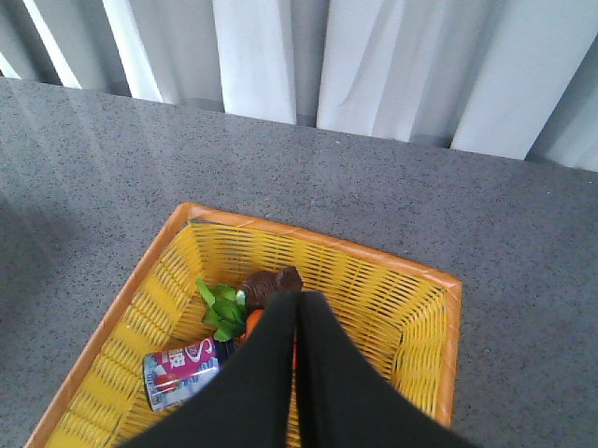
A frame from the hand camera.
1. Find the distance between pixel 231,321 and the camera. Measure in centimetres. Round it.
41 cm
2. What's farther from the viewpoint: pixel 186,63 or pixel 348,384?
pixel 186,63
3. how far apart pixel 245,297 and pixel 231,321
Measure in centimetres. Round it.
3 cm
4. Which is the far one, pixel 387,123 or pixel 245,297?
pixel 387,123
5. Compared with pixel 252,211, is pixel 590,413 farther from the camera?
nope
